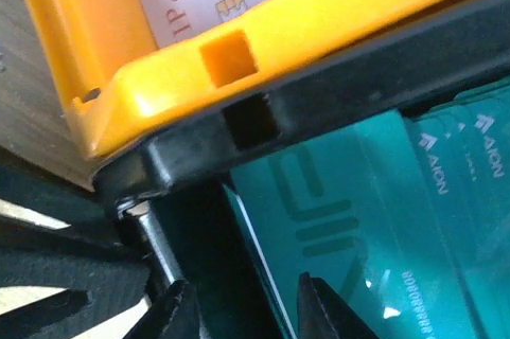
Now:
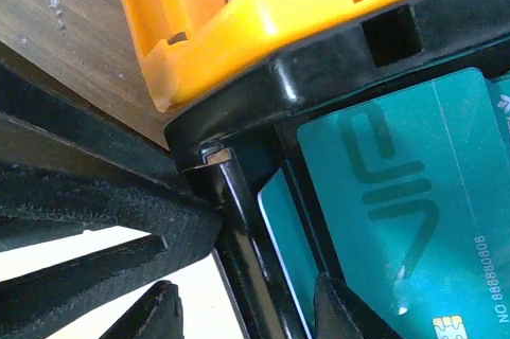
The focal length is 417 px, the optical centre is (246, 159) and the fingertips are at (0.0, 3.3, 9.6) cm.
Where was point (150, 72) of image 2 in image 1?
[72, 125]
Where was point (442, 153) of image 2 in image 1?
[366, 192]
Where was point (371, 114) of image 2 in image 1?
[300, 154]
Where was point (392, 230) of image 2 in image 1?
[326, 266]
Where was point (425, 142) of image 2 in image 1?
[352, 181]
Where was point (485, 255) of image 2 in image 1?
[413, 290]
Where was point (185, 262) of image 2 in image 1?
[114, 310]
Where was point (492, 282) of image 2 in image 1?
[421, 315]
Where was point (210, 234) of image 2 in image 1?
[138, 282]
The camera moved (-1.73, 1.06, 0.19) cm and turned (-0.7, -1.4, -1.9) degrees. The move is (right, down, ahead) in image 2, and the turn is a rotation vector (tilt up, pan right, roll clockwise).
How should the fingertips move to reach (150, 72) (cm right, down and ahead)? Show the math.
Same point in image 1: (72, 125)
Lens distortion: small
With the camera's turn undone = (72, 125) rotated by (0.7, 1.4, 1.9) degrees = (85, 115)
Parallax in x = 85 − 150 = -65 px
Pixels from centre = 85 − 246 = -161 px
Depth = (focal length × move right − pixels from centre × move ahead) ÷ parallax = (417 × (-1.73) − (-161) × 0.19) ÷ (-65) = (-721.41 − (-30.59)) ÷ (-65) = -690.82 ÷ (-65) = 10.6 cm
Right of the camera = (x − centre x) × depth ÷ focal length = (150 − 246) × 10.6 ÷ 417 = -2.4 cm
Down from the camera = (y − centre y) × depth ÷ focal length = (72 − 159) × 10.6 ÷ 417 = -2.2 cm
From the fingertips = (right, down, depth) − fingertips = (-2.4, -2.2, 10.6) − (0.0, 3.3, 9.6) = (-2.4, -5.5, 1.0) cm
Is that point where the fingertips would close? no
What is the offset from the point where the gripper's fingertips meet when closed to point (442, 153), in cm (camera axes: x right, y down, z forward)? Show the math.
Same point in image 1: (366, 192)
Lens distortion: small
With the camera's turn undone = (366, 192) rotated by (0.7, 1.4, 1.9) degrees = (376, 191)
Parallax in x = 376 − 442 = -66 px
Pixels from centre = 376 − 246 = 130 px
Depth = (focal length × move right − pixels from centre × move ahead) ÷ parallax = (417 × (-1.73) − 130 × 0.19) ÷ (-66) = (-721.41 − 24.7) ÷ (-66) = -746.11 ÷ (-66) = 11.3 cm
Right of the camera = (x − centre x) × depth ÷ focal length = (442 − 246) × 11.3 ÷ 417 = 5.3 cm
Down from the camera = (y − centre y) × depth ÷ focal length = (153 − 159) × 11.3 ÷ 417 = -0.2 cm
From the fingertips = (right, down, depth) − fingertips = (5.3, -0.2, 11.3) − (0.0, 3.3, 9.6) = (5.3, -3.5, 1.7) cm
Is that point where the fingertips would close? no
